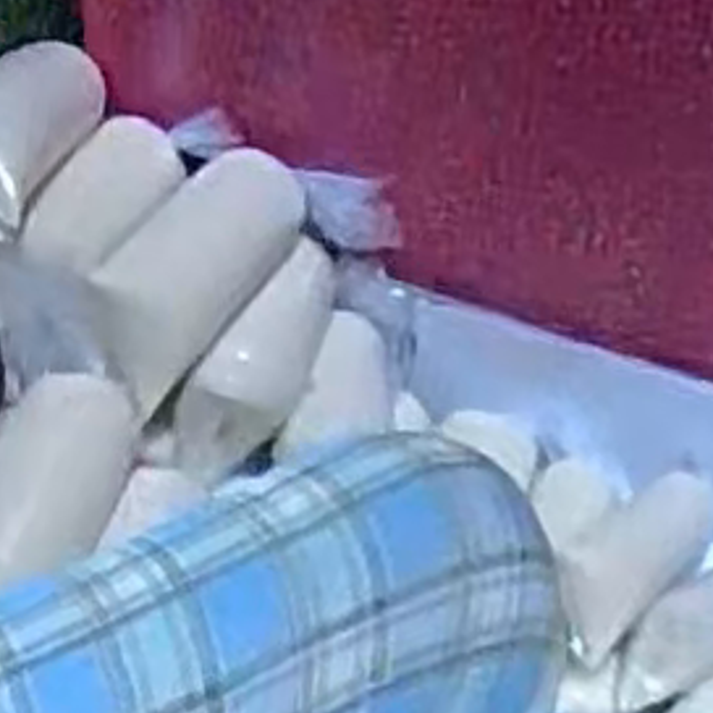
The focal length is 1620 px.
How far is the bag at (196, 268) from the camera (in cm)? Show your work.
Endpoints: (285, 164), (113, 362)
Real span ~ 13.9 cm
Apparent span = sqrt((285 - 113)**2 + (362 - 164)**2) = 262 px
Distance = focal length * real span / apparent span = 1620 * 13.9 / 262 = 85.9 cm
